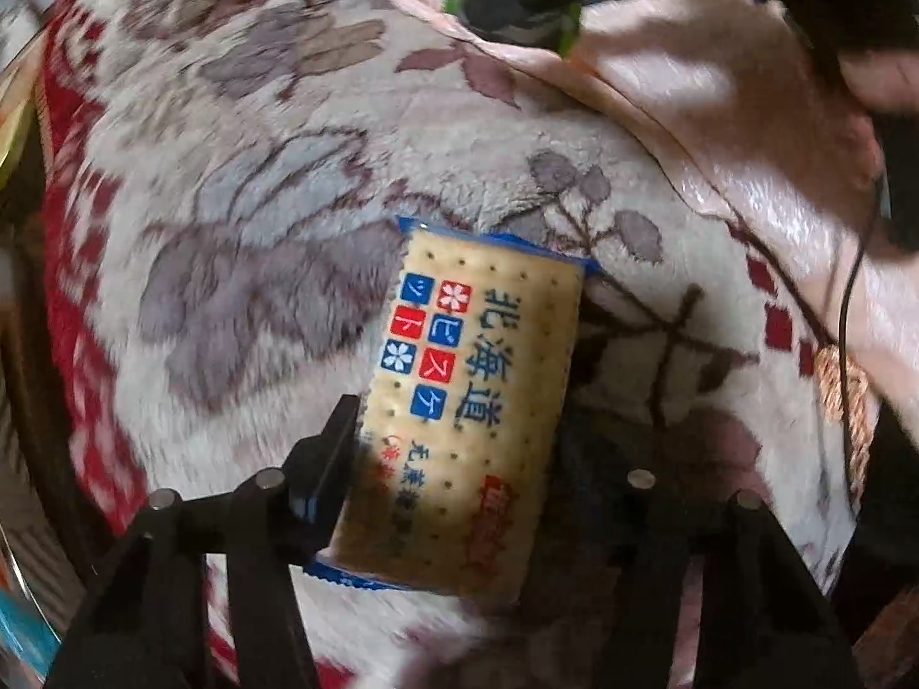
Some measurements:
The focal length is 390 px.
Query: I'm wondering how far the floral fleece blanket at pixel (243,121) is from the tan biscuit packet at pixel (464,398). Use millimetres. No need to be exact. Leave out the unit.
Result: 185
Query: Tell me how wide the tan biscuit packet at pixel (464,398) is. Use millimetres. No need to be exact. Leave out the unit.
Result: 55
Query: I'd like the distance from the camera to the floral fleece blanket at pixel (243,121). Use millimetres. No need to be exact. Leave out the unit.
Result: 174
